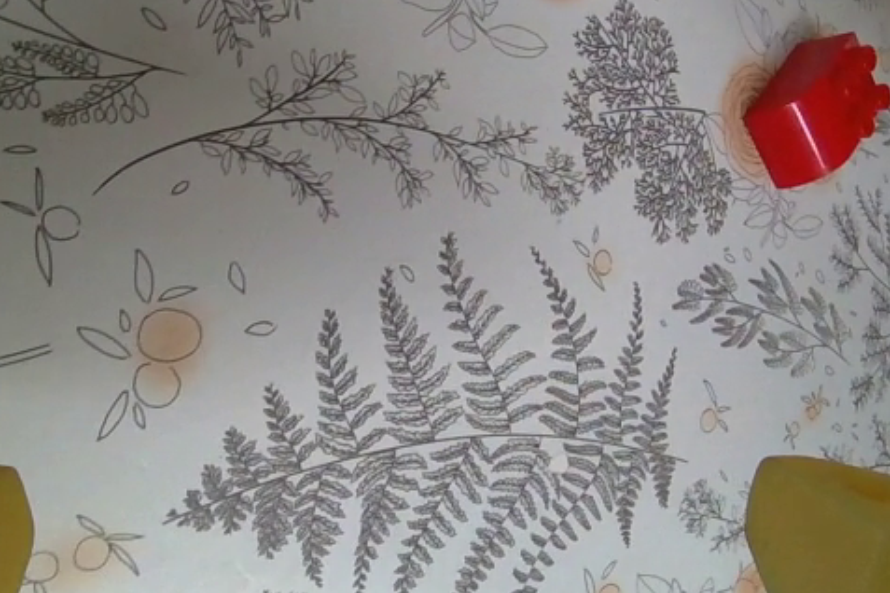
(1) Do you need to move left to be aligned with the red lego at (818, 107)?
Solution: No
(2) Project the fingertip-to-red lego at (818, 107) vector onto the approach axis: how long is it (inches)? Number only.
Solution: 6.3
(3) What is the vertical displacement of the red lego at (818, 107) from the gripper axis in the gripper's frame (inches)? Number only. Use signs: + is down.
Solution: -0.2
